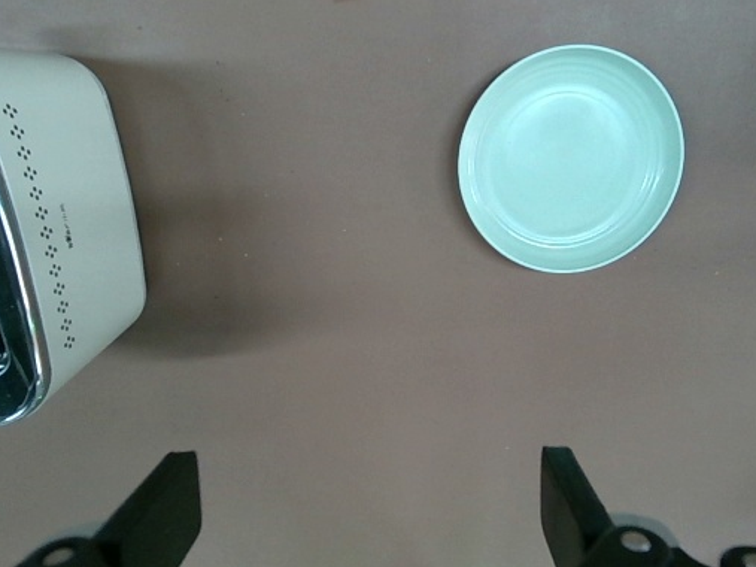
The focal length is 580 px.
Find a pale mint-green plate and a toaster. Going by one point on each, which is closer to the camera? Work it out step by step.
Pale mint-green plate: at (573, 141), depth ≈ 51.5 cm
Toaster: at (36, 263), depth ≈ 36.9 cm
Depths: 36.9 < 51.5
Answer: toaster
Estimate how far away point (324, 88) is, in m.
0.503
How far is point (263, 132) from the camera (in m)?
0.511
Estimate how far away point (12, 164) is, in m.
0.354
